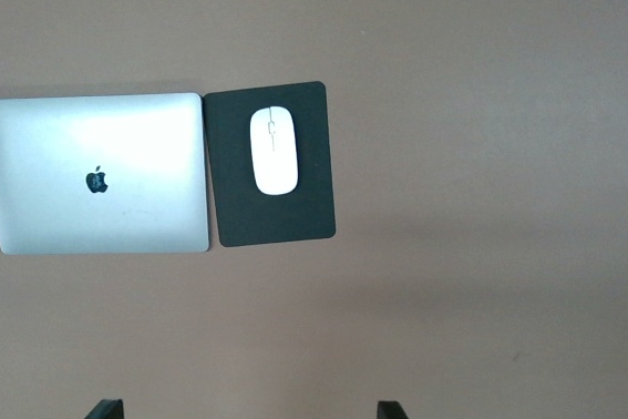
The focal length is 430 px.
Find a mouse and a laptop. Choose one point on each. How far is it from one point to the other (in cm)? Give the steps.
Mouse: pixel (275, 151), depth ≈ 56.9 cm
Laptop: pixel (96, 173), depth ≈ 58.2 cm
Gap in the image plane ≈ 24.4 cm
Depth gap = 58.2 - 56.9 = 1.3 cm
Total distance = sqrt(gap in the image plane^2 + depth gap^2) = sqrt(24.4^2 + 1.3^2) = 24.4 cm
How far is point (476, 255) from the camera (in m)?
0.600
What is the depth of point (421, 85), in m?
0.557
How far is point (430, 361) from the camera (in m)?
0.635
